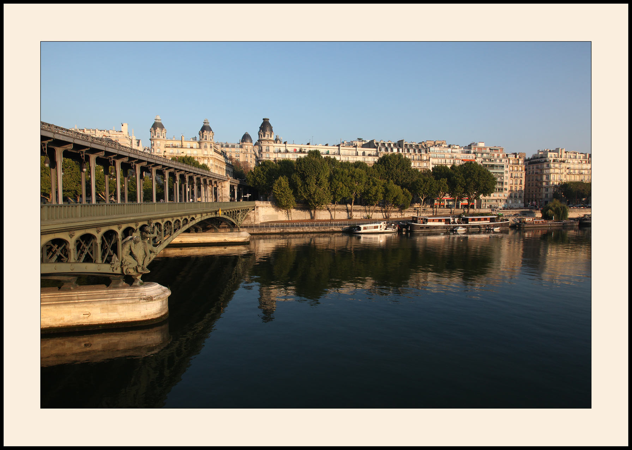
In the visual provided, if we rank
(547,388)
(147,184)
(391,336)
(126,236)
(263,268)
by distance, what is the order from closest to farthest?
1. (547,388)
2. (391,336)
3. (126,236)
4. (263,268)
5. (147,184)

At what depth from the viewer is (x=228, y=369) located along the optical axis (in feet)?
56.0

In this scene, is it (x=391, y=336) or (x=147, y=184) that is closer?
(x=391, y=336)

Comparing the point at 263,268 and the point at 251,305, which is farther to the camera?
the point at 263,268

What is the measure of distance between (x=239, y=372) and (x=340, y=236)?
2188 inches

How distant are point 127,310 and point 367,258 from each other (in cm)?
3066

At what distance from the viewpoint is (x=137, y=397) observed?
15133 mm

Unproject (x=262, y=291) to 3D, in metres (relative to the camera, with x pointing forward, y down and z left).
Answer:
(31.58, 5.35, 4.37)

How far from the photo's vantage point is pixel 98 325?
20.8 metres

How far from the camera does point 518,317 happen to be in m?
24.2

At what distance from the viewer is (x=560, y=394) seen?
49.1 ft

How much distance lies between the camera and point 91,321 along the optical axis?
20.6m

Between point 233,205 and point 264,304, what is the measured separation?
32.4m

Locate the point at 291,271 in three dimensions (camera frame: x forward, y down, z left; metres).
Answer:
(39.34, 4.71, 2.49)

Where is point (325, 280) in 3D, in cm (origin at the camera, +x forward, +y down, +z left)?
(3516, 500, -86)

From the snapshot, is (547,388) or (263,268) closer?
(547,388)

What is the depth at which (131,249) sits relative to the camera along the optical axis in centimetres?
2145

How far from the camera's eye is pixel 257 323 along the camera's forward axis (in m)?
23.3

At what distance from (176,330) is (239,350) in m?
5.24

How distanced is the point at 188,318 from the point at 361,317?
35.4 feet

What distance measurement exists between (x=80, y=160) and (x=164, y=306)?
31.3ft

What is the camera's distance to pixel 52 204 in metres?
15.9

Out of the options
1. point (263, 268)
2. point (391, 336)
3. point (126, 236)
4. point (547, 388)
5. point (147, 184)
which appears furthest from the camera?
point (147, 184)
